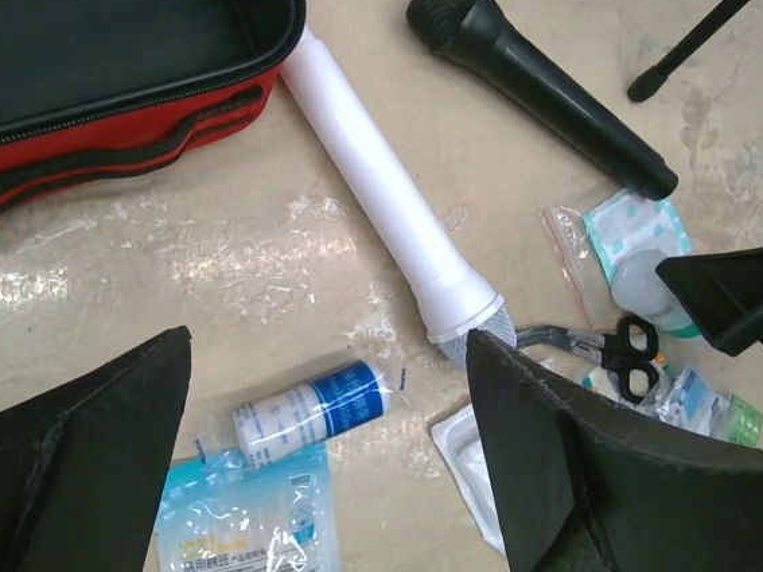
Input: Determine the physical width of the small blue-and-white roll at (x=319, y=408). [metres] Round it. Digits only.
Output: 0.03
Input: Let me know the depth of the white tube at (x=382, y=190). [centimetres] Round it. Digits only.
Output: 29
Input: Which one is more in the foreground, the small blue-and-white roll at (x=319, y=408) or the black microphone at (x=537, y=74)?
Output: small blue-and-white roll
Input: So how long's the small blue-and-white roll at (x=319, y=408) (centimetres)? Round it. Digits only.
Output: 8
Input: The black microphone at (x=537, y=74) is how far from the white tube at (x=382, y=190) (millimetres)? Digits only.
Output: 139
